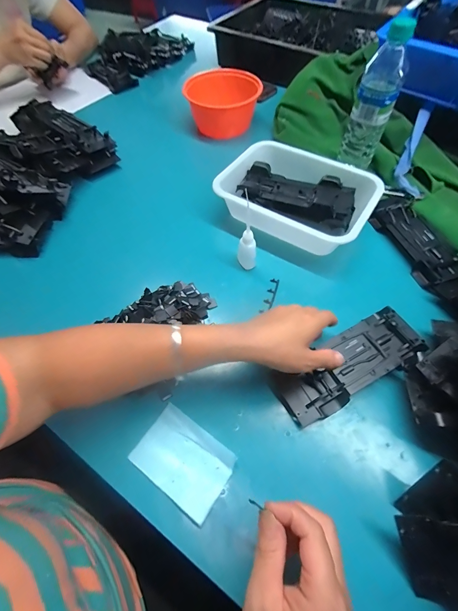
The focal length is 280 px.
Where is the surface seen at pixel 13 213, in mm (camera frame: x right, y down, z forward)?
(-340, -144, 442)

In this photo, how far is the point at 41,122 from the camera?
559 millimetres

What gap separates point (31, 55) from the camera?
25.63 inches

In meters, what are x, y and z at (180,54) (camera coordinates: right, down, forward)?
(-0.148, -0.763, 0.855)

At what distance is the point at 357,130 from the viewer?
0.495m

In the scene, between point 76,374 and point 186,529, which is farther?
point 186,529

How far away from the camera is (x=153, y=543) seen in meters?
0.451

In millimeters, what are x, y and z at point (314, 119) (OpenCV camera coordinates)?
(183, -397, 598)

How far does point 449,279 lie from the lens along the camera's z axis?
0.405m

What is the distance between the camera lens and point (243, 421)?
1.078ft

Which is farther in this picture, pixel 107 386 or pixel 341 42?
pixel 341 42

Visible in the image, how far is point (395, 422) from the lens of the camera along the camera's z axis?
1.073 ft

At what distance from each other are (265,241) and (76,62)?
88.4 centimetres

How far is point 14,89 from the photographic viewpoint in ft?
2.553

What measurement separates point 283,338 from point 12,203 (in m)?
0.467

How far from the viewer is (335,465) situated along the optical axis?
304 millimetres

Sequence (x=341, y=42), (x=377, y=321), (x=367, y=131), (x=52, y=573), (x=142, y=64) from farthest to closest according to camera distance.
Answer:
(x=142, y=64) → (x=341, y=42) → (x=367, y=131) → (x=377, y=321) → (x=52, y=573)

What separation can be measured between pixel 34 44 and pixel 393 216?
873 mm

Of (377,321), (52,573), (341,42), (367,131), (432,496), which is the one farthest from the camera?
(341,42)

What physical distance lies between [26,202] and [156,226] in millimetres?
291

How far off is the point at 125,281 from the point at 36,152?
336 mm

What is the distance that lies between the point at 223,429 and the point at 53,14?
3.816 feet

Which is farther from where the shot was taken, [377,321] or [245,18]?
[245,18]
